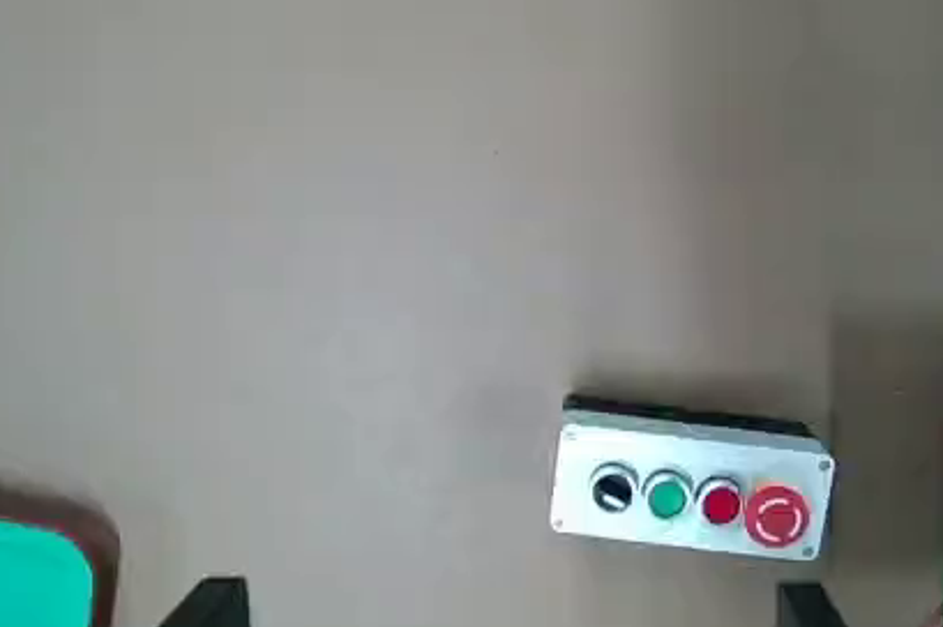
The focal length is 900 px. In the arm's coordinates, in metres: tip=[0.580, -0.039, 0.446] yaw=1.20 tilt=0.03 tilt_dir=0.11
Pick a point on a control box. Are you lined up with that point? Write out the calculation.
Control box: at (651, 476)
Where the gripper would land: (557, 281)
Error right in the image ≈ 0.058 m
Error up in the image ≈ -0.114 m
Image right, in the arm's axes = (cos(yaw), sin(yaw)) = (cos(1.20), sin(1.20)) = (0.362, 0.932)
Image up, in the arm's axes = (-sin(yaw), cos(yaw)) = (-0.932, 0.362)
Move = error right * image right + error up * image up = 0.058 * (0.362, 0.932) + (-0.114) * (-0.932, 0.362) = (0.127, 0.013) m
New position = tip + move = (0.580, -0.039) + (0.127, 0.013) = (0.707, -0.026) m
Distance to move = sqrt(0.127^2 + 0.013^2) = 0.128 m
Lined up (within 0.02 m)? 0.128 >= 0.02, so no
